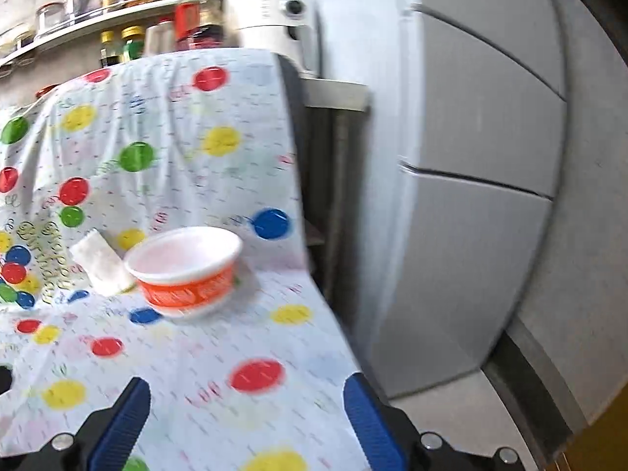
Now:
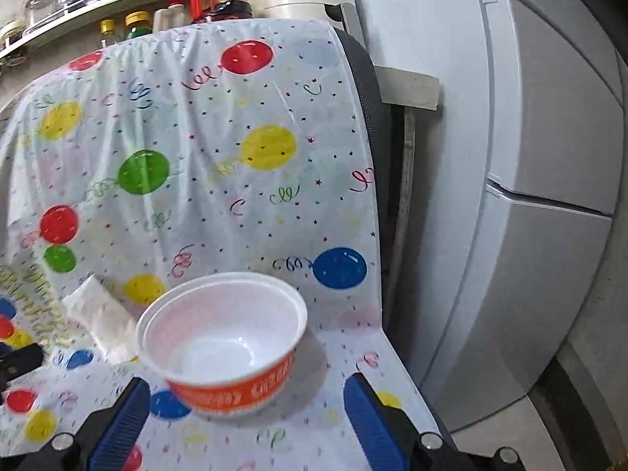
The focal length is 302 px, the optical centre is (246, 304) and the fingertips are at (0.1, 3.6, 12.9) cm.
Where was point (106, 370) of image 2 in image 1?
[100, 300]
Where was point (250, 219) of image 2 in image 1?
[208, 189]
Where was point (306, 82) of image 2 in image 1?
[249, 96]
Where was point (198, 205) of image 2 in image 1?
[172, 180]
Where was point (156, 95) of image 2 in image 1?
[147, 104]
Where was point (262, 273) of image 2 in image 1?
[216, 227]
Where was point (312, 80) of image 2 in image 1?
[254, 94]
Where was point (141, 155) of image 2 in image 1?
[136, 145]
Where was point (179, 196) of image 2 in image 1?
[160, 173]
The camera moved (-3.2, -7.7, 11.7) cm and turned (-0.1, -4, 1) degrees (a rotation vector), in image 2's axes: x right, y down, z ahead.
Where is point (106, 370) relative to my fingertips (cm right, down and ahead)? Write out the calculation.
In image 1: (100, 300)
Lens distortion: too large to triangulate
Depth ~ 30.5 cm
Right of the camera ~ -15.5 cm
Down from the camera ~ 7.3 cm
From the fingertips = (right, down, depth) - fingertips = (-15.5, 7.3, 30.5) - (0.1, 3.6, 12.9) = (-15.6, 3.7, 17.6) cm
Is that point where the fingertips would close? no
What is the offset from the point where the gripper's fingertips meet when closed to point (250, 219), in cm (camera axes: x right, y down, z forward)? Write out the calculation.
In image 1: (208, 189)
Lens distortion: too large to triangulate
Depth ~ 27.3 cm
Right of the camera ~ 0.4 cm
Down from the camera ~ -7.9 cm
From the fingertips = (right, down, depth) - fingertips = (0.4, -7.9, 27.3) - (0.1, 3.6, 12.9) = (0.3, -11.5, 14.4) cm
Is that point where the fingertips would close? no
